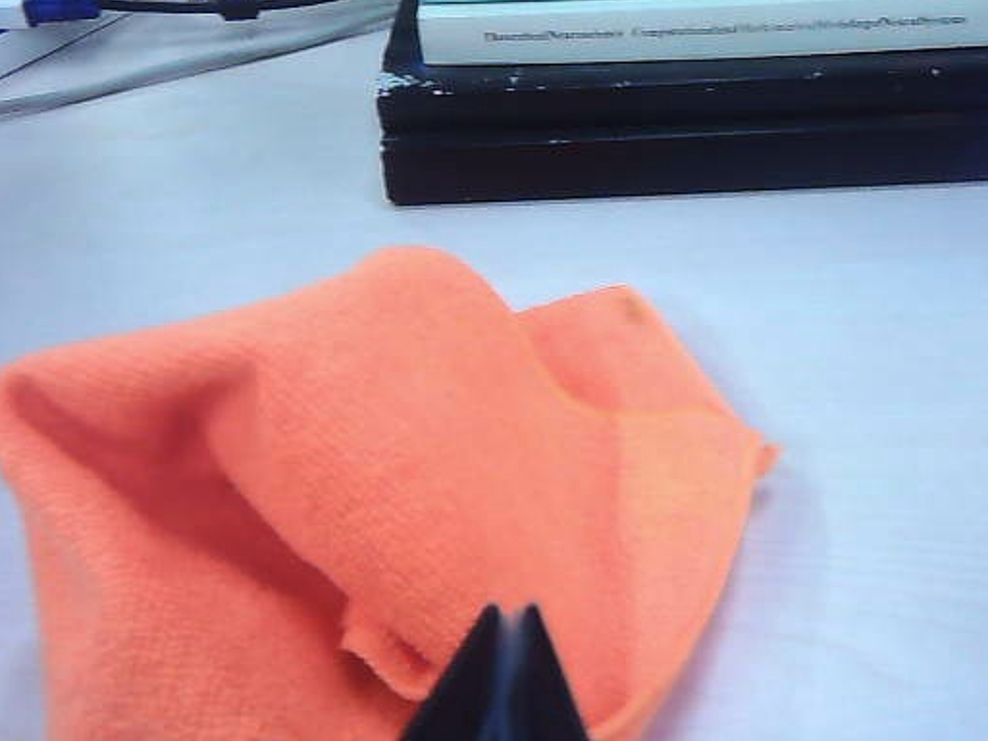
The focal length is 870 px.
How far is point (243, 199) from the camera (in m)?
0.386
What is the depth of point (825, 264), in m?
0.342
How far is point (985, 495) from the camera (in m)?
0.253
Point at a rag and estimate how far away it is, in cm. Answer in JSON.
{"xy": [368, 491], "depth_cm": 18.3}
